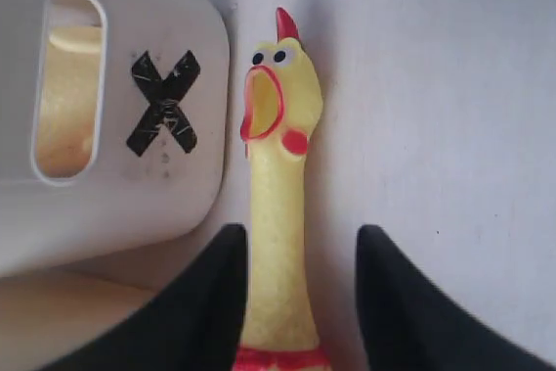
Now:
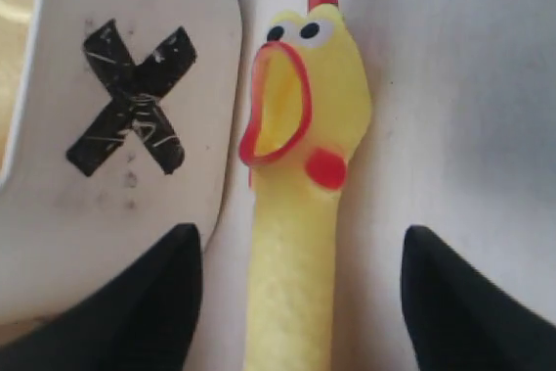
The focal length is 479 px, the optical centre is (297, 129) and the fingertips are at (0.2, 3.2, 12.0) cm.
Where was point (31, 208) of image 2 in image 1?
[109, 179]
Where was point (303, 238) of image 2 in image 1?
[283, 185]
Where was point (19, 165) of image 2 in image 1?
[100, 152]
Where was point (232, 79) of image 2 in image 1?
[224, 82]
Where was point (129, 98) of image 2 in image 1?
[160, 103]
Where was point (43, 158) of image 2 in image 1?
[114, 146]
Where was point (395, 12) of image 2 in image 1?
[336, 34]
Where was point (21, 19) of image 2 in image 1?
[72, 49]
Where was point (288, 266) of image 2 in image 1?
[275, 203]
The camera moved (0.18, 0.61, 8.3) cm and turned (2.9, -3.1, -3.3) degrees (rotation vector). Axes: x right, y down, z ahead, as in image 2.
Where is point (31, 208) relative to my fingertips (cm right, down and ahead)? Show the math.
In image 1: (109, 179)
Lens distortion: small
Corrected for the turn = (109, 179) rotated by (-2.9, 3.1, 3.3) degrees = (134, 192)
Shift in x = 134 − 31 = 103 px
Pixels from centre = 134 − 297 = -163 px
Depth = (focal length × move right − pixels from centre × move ahead) ÷ shift = (479 × 0.18 − (-163) × 8.3) ÷ 103 = (86.22 − (-1352.9)) ÷ 103 = 1439.12 ÷ 103 = 14.0 cm
Right of the camera = (x − centre x) × depth ÷ focal length = (31 − 297) × 14.0 ÷ 479 = -7.8 cm
Down from the camera = (y − centre y) × depth ÷ focal length = (208 − 129) × 14.0 ÷ 479 = 2.3 cm
From the fingertips = (right, down, depth) − fingertips = (-7.8, 2.3, 14.0) − (0.2, 3.2, 12.0) = (-8.0, -0.9, 2.0) cm
Between the fingers? no
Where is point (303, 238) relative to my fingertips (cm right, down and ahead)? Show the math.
In image 1: (283, 185)
Lens distortion: small
Corrected for the turn = (283, 185) rotated by (-2.9, 3.1, 3.3) degrees = (305, 210)
Shift in y = 210 − 238 = -28 px
Pixels from centre = 210 − 129 = 81 px
Depth = (focal length × move down − pixels from centre × move ahead) ÷ shift = (479 × 0.61 − 81 × 8.3) ÷ (-28) = (292.19 − 672.3) ÷ (-28) = -380.11 ÷ (-28) = 13.6 cm
Right of the camera = (x − centre x) × depth ÷ focal length = (303 − 297) × 13.6 ÷ 479 = 0.2 cm
Down from the camera = (y − centre y) × depth ÷ focal length = (238 − 129) × 13.6 ÷ 479 = 3.1 cm
From the fingertips = (right, down, depth) − fingertips = (0.2, 3.1, 13.6) − (0.2, 3.2, 12.0) = (0.0, -0.1, 1.6) cm
Between the fingers? no
